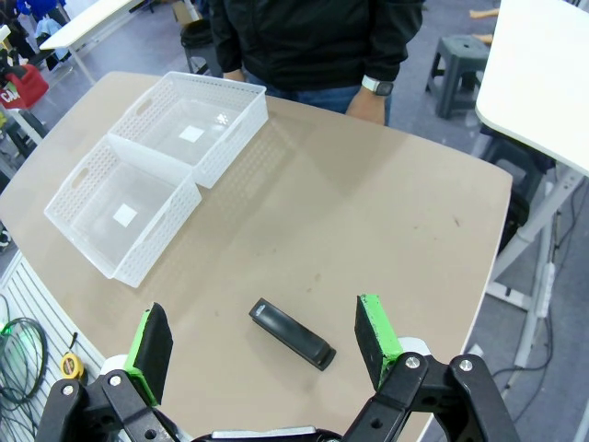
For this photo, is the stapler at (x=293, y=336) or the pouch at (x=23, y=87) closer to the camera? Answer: That's the stapler.
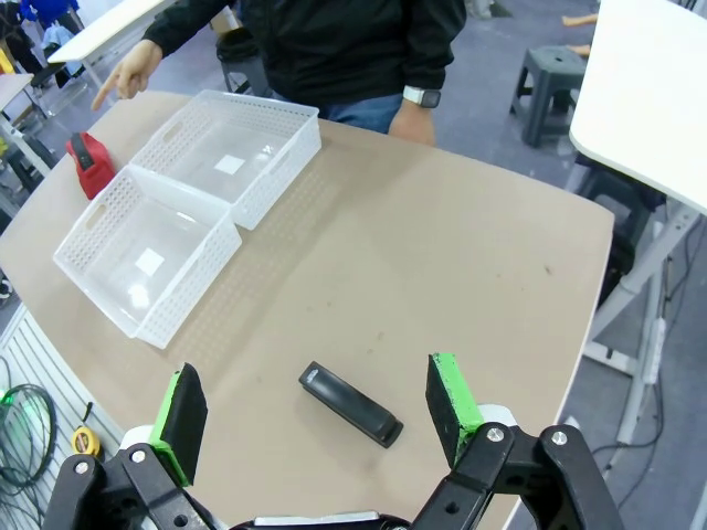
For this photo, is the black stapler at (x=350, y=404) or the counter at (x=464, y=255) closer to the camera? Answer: That's the black stapler.
